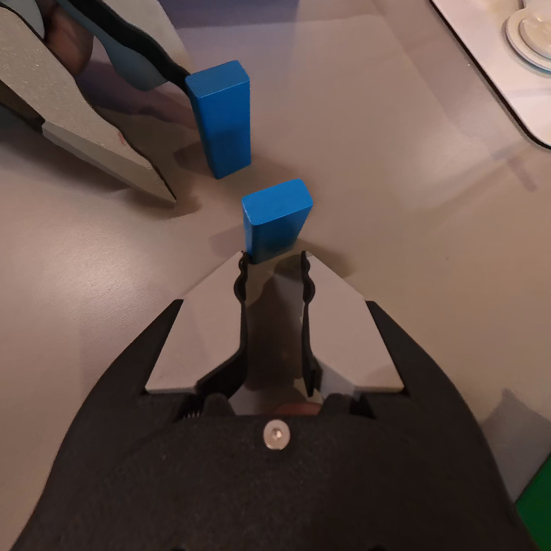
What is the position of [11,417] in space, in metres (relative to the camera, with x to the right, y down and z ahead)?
(-0.138, 0.074, 0.121)

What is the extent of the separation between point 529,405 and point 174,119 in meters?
0.316

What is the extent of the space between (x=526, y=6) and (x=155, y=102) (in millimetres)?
388

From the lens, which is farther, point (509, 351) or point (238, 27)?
point (238, 27)

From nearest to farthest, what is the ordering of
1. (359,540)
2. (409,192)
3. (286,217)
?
(359,540), (286,217), (409,192)

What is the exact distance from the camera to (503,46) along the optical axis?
0.751 ft

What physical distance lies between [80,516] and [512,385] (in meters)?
0.220

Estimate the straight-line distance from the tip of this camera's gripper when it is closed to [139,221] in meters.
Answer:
0.093

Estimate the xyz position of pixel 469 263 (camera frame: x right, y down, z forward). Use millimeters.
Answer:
(143, -9, 170)

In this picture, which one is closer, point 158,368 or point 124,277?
point 158,368

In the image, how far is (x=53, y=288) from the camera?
139 mm

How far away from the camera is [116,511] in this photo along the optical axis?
0.040 m

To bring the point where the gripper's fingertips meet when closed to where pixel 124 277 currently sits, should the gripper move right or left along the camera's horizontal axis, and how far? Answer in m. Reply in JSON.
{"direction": "left", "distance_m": 0.094}

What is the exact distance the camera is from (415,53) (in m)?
0.220

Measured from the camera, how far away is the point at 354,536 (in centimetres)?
3.8

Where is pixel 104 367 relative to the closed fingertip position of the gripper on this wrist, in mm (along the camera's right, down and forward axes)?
(-97, 67, -21)

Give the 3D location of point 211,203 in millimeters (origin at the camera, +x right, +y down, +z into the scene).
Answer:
(-45, -51, 163)

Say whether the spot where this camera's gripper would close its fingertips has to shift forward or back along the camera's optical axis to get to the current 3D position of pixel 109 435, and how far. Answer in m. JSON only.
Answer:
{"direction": "back", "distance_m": 0.100}

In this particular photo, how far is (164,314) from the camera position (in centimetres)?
8.6

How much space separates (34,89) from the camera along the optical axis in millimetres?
98

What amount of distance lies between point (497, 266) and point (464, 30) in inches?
9.63

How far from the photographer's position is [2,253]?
0.141 meters

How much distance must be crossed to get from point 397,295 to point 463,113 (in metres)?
0.185

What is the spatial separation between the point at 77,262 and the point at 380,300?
19.7cm

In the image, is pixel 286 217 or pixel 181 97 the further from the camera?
pixel 181 97

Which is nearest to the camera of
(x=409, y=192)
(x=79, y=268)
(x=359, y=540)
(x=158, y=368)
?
(x=359, y=540)

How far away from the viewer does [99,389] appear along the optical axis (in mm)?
62
